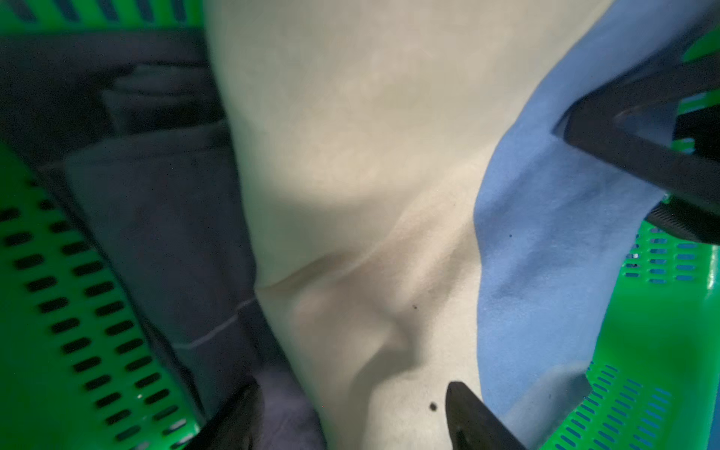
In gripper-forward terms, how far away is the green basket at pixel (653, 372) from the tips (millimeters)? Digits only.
48

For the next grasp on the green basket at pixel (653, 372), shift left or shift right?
right

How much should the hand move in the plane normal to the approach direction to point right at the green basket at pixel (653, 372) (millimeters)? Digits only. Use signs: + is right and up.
200, -67

